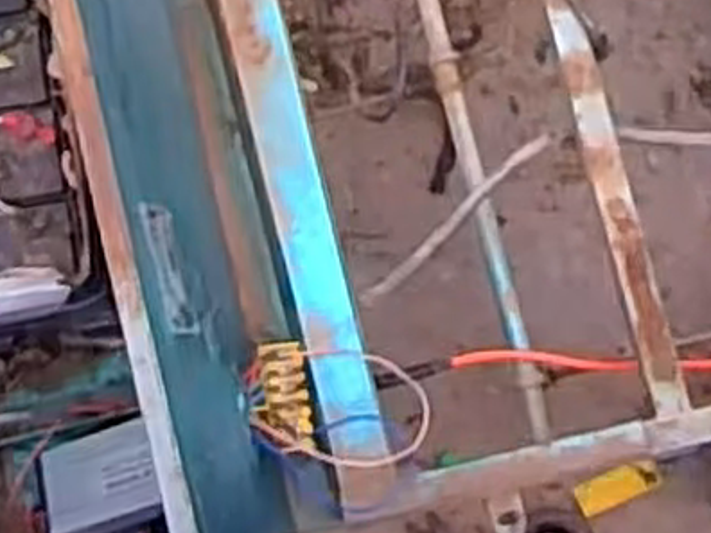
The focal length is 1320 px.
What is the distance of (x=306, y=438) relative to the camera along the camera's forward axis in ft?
3.769

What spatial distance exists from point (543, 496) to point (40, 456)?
556 mm

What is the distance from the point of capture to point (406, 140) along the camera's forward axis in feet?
4.910

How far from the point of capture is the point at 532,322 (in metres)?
1.470

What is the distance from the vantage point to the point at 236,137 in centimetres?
127.7

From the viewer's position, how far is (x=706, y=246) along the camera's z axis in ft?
4.736

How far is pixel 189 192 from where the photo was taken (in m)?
1.191

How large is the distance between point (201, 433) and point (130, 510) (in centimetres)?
25.4

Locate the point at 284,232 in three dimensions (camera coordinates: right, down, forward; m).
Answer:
(-0.063, -0.030, 1.181)

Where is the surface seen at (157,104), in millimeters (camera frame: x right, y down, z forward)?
(-171, -139, 1157)

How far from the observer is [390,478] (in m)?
1.144

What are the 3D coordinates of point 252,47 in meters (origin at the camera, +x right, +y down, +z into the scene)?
(-0.091, -0.194, 1.186)

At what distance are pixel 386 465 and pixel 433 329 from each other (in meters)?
0.390

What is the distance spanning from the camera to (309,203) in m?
1.179

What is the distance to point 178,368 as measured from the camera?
3.166 ft
